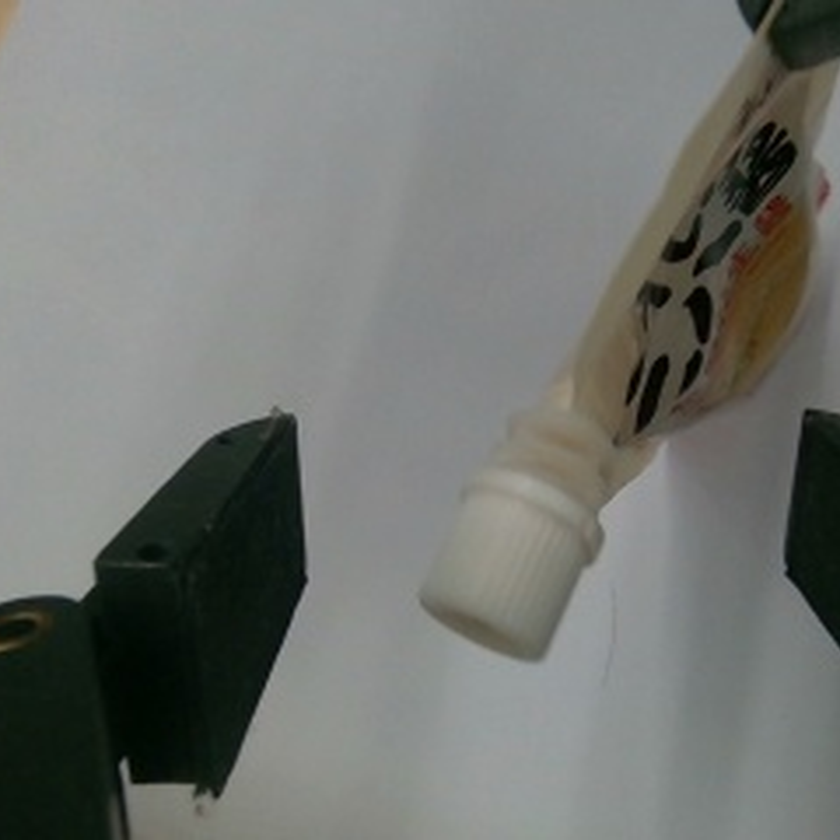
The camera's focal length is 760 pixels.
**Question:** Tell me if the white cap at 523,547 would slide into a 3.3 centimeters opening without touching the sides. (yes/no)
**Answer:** Yes

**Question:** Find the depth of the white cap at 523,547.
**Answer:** Approximately 9.3 centimeters

